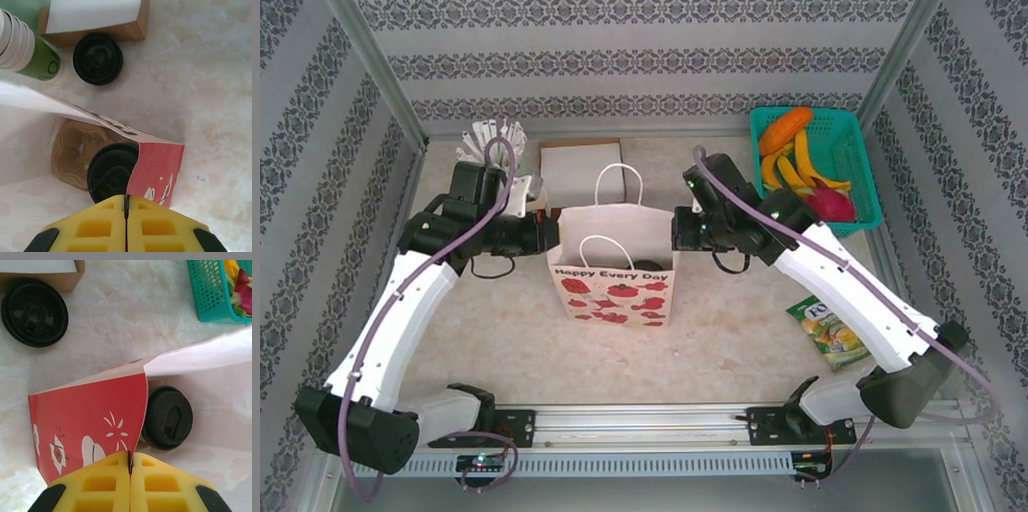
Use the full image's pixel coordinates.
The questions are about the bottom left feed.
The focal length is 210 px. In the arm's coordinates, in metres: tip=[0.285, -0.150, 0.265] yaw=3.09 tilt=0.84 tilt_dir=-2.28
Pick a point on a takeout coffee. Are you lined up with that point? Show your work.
Takeout coffee: pixel (167, 417)
Going straight down, the gripper lands at: (85, 450)
Offset right in the image ~ 0.136 m
Offset up in the image ~ 0.028 m
Image right, in the arm's axes = (cos(yaw), sin(yaw)) = (cos(3.09), sin(3.09)) = (-0.999, 0.052)
Image up, in the arm's axes = (-sin(yaw), cos(yaw)) = (-0.052, -0.999)
Move = offset right * image right + offset up * image up = 0.136 * (-0.999, 0.052) + 0.028 * (-0.052, -0.999) = (-0.137, -0.021) m
Target = tip + move = (0.285, -0.150) + (-0.137, -0.021) = (0.148, -0.171) m
Distance to move = sqrt((-0.137)**2 + (-0.021)**2) = 0.139 m
Lined up (within 0.02 m)? 0.139 >= 0.02, so no
